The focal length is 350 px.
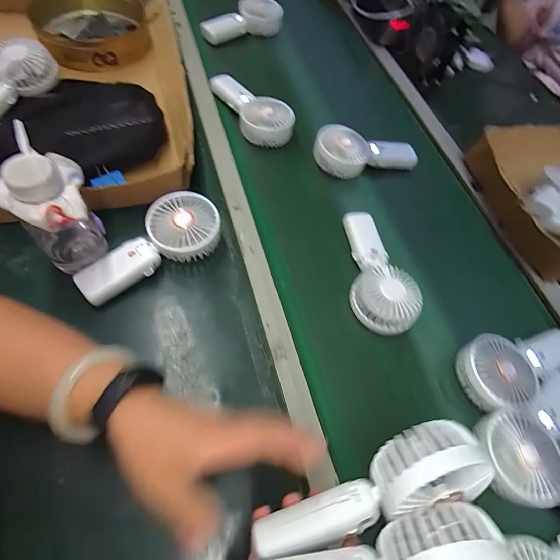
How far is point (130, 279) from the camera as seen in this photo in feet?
1.351

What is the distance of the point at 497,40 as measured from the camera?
0.979 meters

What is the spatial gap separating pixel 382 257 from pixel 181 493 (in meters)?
0.376

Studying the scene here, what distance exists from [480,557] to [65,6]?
932mm

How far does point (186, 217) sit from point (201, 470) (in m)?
0.289

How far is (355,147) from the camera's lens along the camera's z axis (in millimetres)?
581

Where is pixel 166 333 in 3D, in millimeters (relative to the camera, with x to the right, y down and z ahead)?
(-134, 63, 409)

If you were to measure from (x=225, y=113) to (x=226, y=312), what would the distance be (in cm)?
39.3

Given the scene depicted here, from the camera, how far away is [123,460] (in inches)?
9.45

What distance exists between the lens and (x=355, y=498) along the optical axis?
257 millimetres

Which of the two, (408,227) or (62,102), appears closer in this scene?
(62,102)

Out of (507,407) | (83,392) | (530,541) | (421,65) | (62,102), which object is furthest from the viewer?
(421,65)

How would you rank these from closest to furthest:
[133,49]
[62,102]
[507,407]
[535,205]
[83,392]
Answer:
[83,392], [507,407], [62,102], [535,205], [133,49]

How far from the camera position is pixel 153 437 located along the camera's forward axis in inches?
9.78

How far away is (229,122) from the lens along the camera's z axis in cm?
63.1

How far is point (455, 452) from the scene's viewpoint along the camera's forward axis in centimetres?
24.4

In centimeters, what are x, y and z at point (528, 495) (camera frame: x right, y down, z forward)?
(25.1, 21.8, 35.2)

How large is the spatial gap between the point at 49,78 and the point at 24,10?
0.712 feet

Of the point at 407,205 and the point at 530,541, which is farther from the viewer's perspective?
the point at 407,205

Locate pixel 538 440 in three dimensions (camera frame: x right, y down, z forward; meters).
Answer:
(0.287, 0.178, 0.386)

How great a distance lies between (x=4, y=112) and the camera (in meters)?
0.483

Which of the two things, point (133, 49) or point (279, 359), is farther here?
point (133, 49)

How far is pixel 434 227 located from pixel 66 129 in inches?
24.26
